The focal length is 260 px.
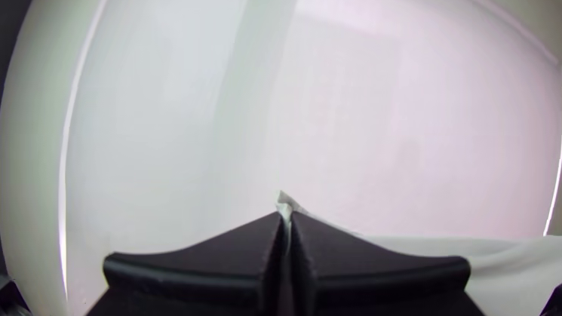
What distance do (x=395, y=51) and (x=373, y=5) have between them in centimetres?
12.6

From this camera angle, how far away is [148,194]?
21.57 inches

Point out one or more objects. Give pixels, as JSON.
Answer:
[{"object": "t-shirt", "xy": [545, 267]}]

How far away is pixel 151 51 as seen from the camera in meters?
0.52

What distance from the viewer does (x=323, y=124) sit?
54.3 cm

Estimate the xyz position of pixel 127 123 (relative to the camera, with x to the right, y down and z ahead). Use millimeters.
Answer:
(-362, -78, 533)

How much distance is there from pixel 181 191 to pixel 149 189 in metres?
0.08

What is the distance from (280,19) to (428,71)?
372mm

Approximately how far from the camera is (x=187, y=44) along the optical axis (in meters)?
0.52

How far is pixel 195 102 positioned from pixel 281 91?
18.6 cm

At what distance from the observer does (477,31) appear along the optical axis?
0.53m

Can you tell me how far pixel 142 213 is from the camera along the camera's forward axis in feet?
1.81

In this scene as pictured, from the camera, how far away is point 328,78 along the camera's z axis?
1.751 feet

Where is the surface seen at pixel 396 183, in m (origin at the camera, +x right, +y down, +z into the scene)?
(0.264, 0.061, 0.557)

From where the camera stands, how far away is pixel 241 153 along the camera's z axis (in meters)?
0.54
